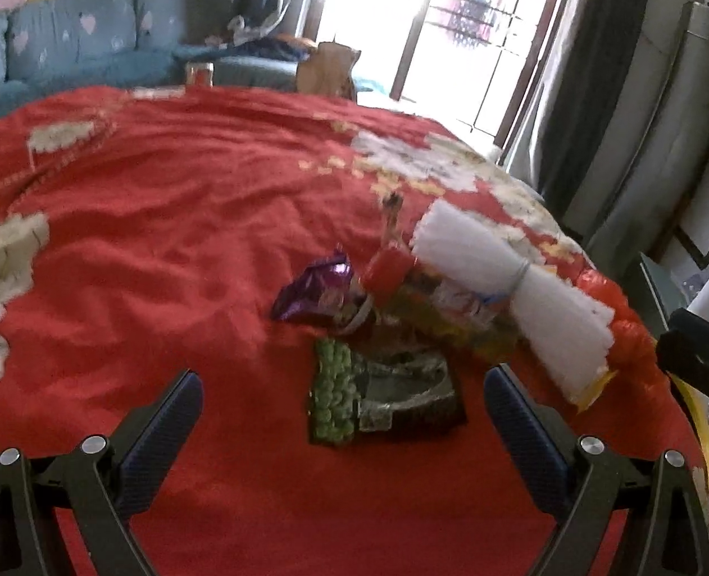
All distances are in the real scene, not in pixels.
Q: How far is the spot at 281,419 located from the spot at 174,394?
A: 55 millimetres
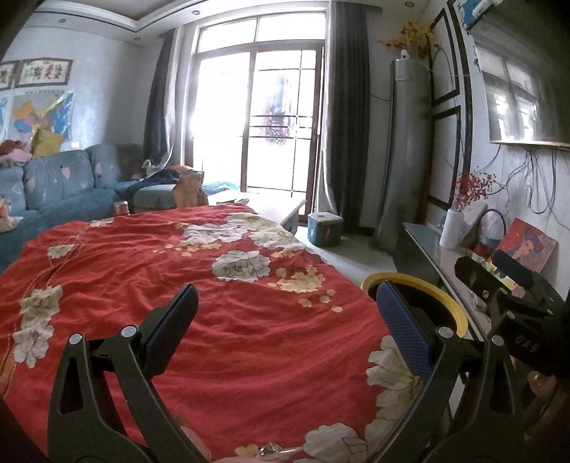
Q: How far is the spot at 334,297 located from the spot at 312,317?
A: 62 millimetres
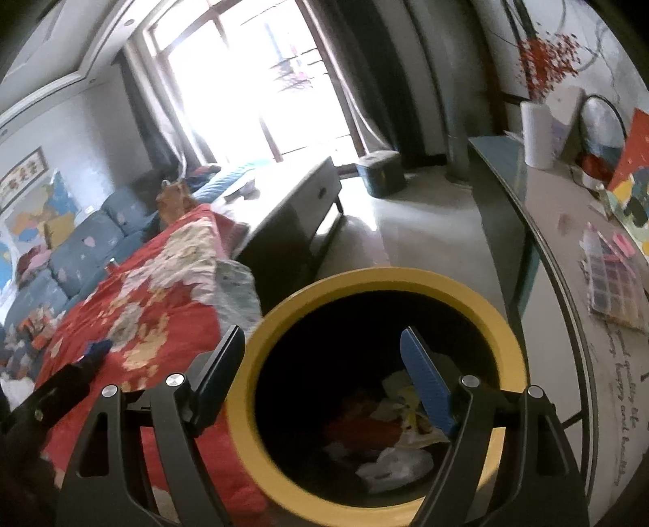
Q: How far is the spot at 288,57 located from the spot at 132,259?
A: 2074 millimetres
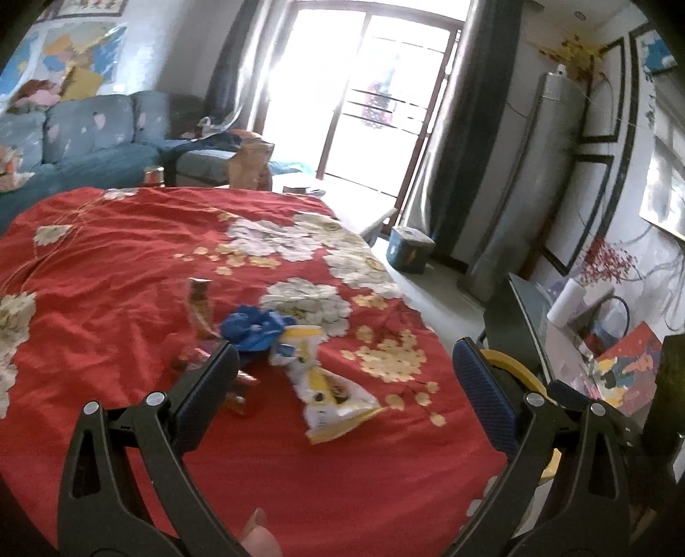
Q: How far is the spot at 323,377 located from the spot at 557,226?
A: 1930 millimetres
